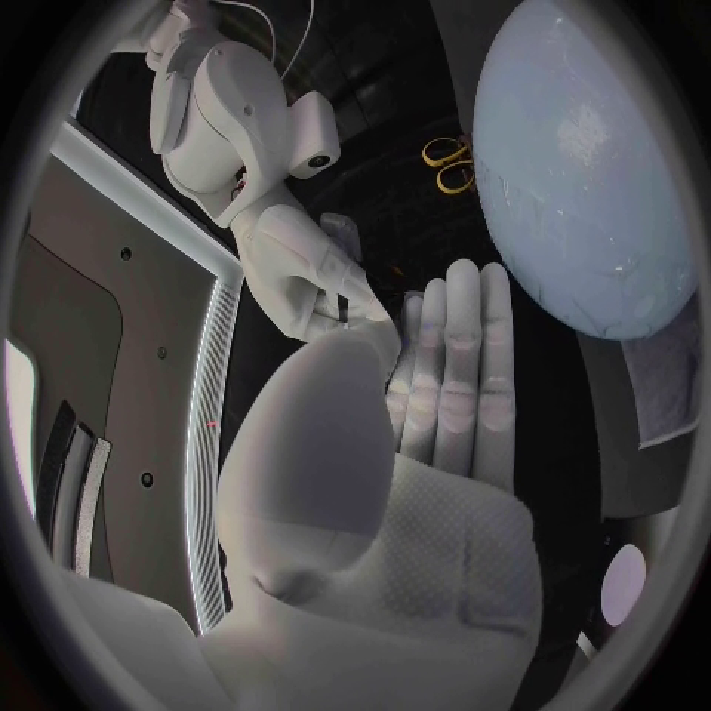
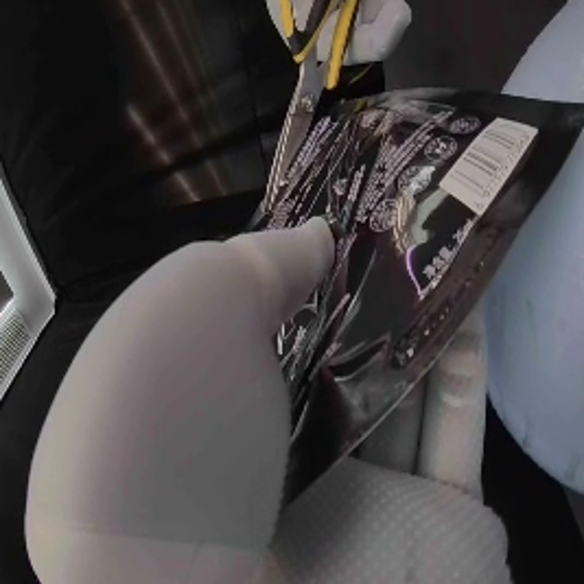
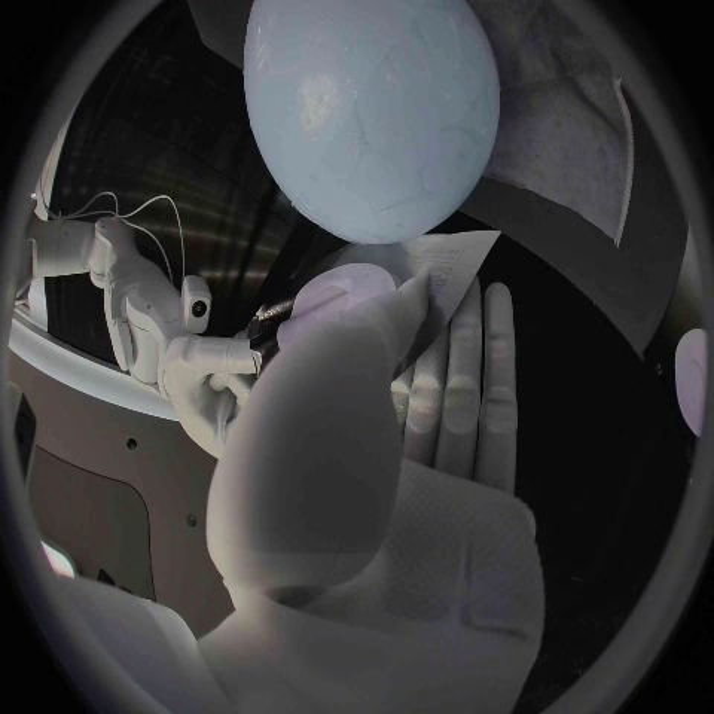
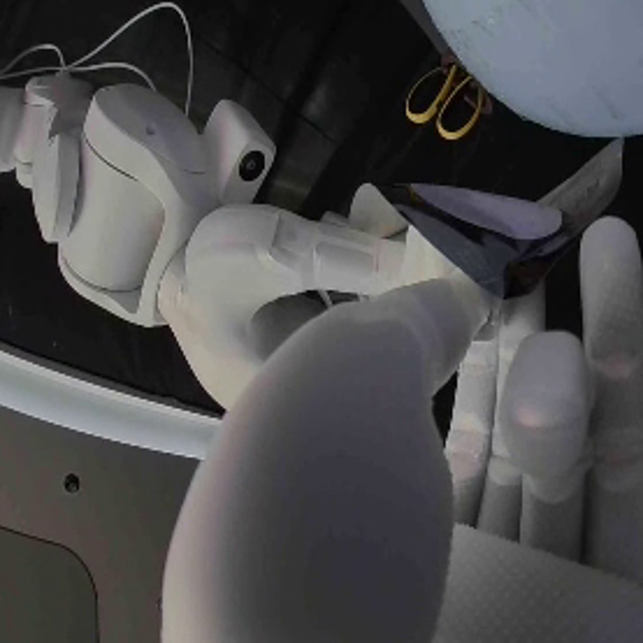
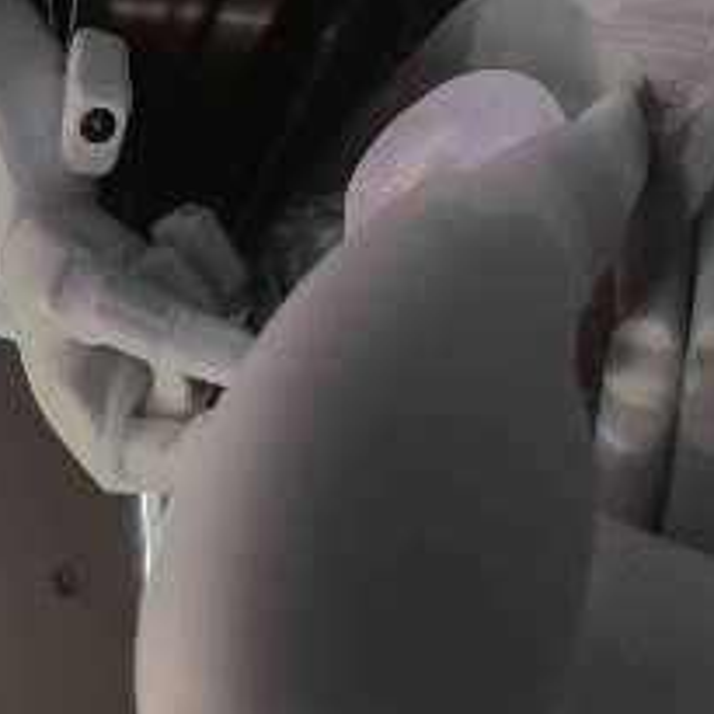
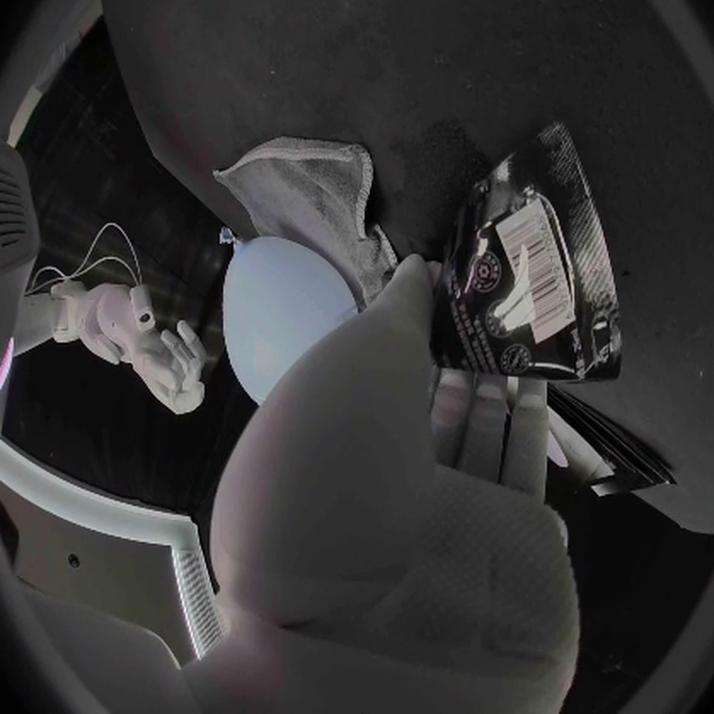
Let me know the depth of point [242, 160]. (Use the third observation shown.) Around 0.771 m.
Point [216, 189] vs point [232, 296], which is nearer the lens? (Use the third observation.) Point [216, 189].
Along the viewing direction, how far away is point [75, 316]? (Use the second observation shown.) Around 1.217 m.
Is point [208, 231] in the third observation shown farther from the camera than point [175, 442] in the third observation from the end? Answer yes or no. No.
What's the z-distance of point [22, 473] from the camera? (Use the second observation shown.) Around 0.652 m.
